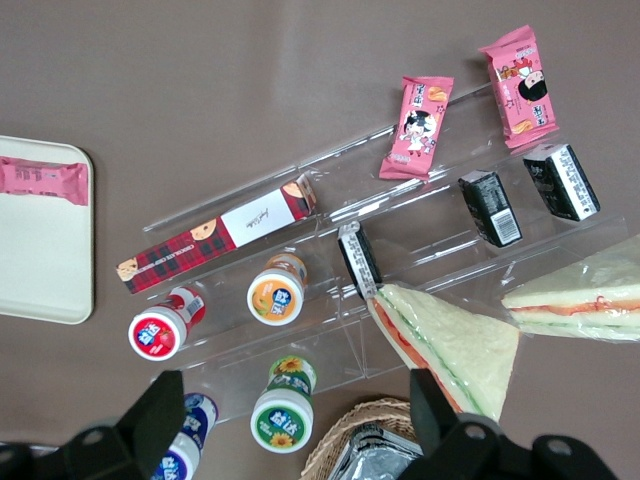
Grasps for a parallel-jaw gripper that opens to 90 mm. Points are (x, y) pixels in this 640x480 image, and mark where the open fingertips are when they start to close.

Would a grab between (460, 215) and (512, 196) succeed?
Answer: Yes

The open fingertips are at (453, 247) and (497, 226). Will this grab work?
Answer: No

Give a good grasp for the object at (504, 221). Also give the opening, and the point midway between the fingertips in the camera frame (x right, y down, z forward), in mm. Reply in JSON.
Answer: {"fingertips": [[464, 218], [509, 197]], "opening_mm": 50, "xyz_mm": [171, -34, 404]}

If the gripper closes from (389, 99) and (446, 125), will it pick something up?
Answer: Yes

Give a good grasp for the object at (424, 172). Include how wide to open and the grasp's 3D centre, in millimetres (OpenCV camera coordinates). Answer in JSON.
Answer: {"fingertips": [[385, 124], [441, 136]], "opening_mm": 70, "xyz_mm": [108, -133, 466]}

